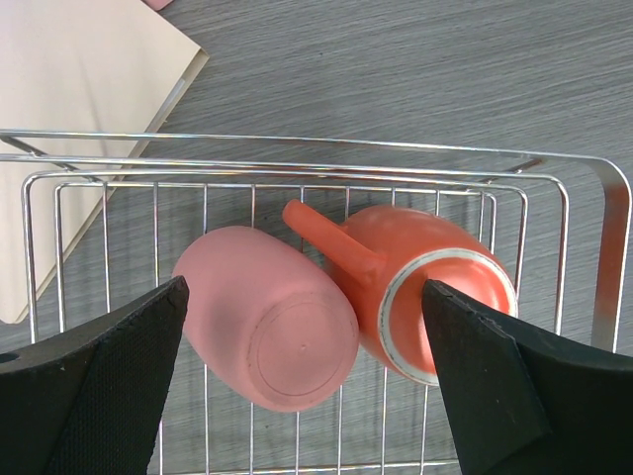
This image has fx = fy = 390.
If this photo were mirrored left-to-right, would the orange cup at 383,252 appear on the left or right of the pink cup at 271,326? Left
Picture this frame reflected across its vertical center line. On which side of the pink cup at 271,326, right or left, does the orange cup at 383,252 land? Left
